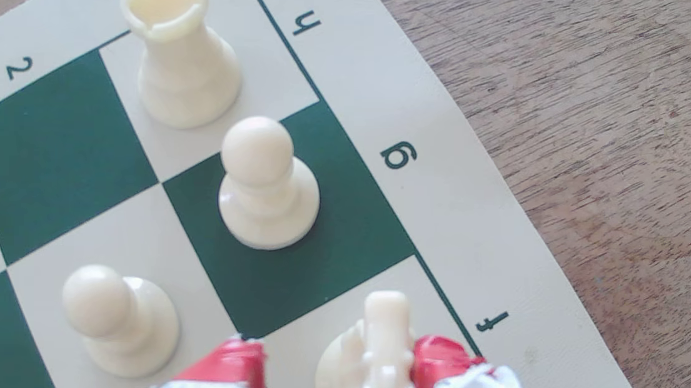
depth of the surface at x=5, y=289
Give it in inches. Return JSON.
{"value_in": 5.7}
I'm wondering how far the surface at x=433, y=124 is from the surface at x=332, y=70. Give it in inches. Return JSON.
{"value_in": 1.0}
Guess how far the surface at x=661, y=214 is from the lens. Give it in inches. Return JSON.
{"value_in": 6.0}
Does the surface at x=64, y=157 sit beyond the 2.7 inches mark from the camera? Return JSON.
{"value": true}
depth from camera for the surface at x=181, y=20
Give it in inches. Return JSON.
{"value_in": 5.0}
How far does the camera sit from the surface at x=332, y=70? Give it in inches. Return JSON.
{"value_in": 6.4}
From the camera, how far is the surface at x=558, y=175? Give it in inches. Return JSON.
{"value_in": 6.1}
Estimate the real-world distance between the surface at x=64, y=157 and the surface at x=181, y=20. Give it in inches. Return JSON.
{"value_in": 1.8}
